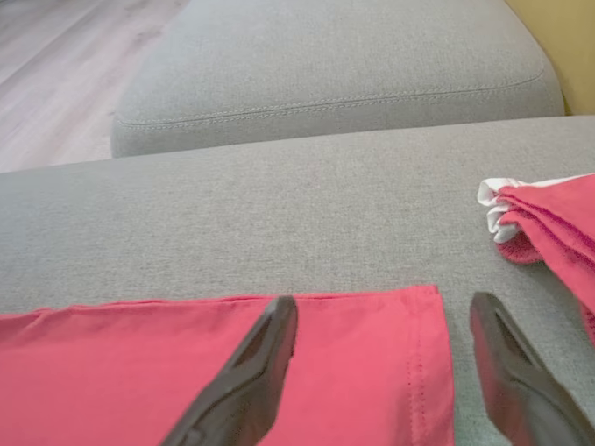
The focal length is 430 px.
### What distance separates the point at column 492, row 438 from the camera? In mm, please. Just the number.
151

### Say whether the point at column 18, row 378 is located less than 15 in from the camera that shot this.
yes

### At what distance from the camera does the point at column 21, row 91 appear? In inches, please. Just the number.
67.8

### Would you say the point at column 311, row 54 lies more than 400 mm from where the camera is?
yes

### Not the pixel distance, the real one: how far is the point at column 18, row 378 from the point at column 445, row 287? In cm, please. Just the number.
20.9

